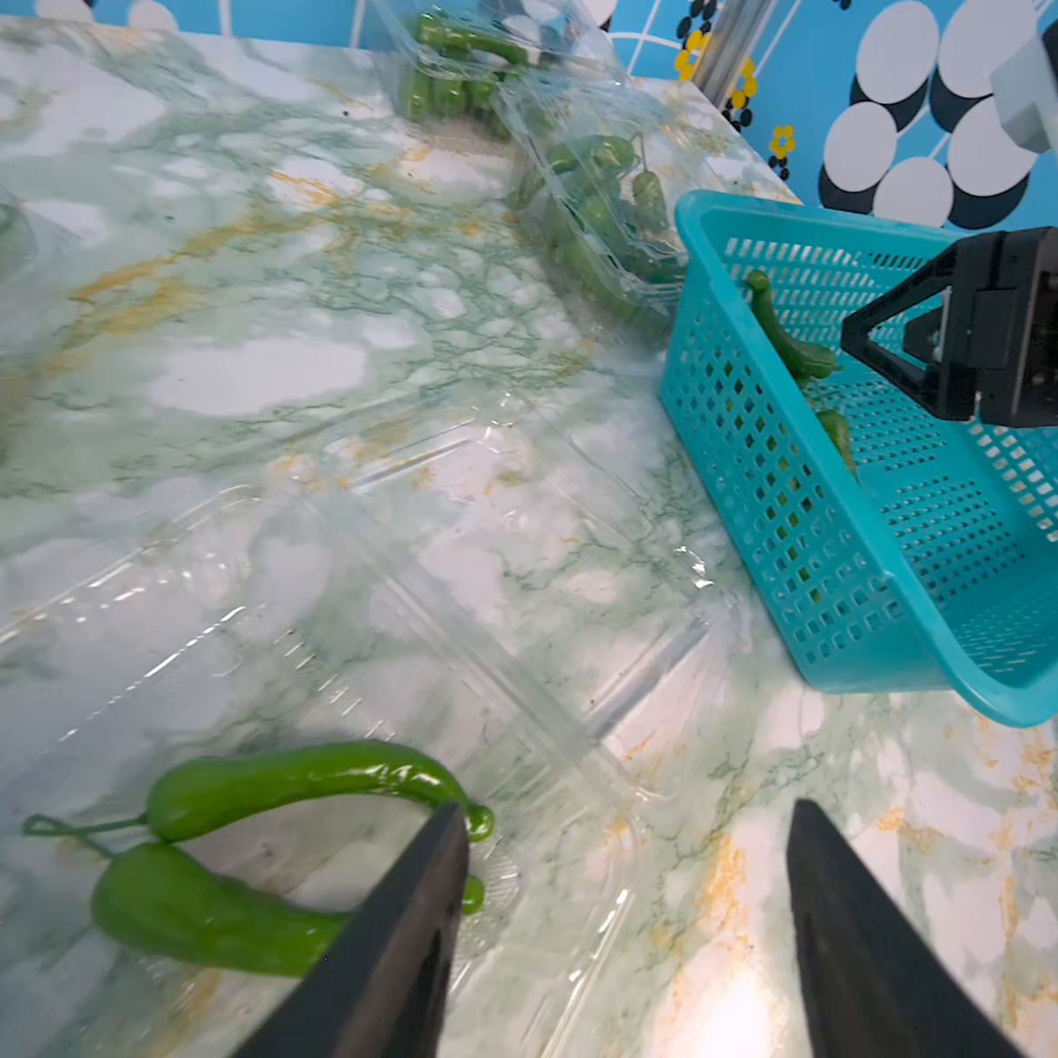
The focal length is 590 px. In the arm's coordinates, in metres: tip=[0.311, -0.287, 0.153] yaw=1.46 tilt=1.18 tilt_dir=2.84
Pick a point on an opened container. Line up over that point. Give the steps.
Opened container: pixel (383, 586)
Going straight down, the gripper lands at: (439, 913)
Gap right in the image ≈ -0.043 m
Gap up in the image ≈ 0.103 m
Image right, in the arm's axes = (cos(yaw), sin(yaw)) = (cos(1.46), sin(1.46)) = (0.111, 0.994)
Image up, in the arm's axes = (-sin(yaw), cos(yaw)) = (-0.994, 0.111)
Move = gap right × image right + gap up × image up = -0.043 × (0.111, 0.994) + 0.103 × (-0.994, 0.111) = (-0.107, -0.031) m
New position = tip + move = (0.311, -0.287) + (-0.107, -0.031) = (0.204, -0.318) m
Distance to move = √((-0.107)² + (-0.031)²) = 0.111 m
Lined up before the move (within 0.02 m)? 0.111 ≥ 0.02, so no
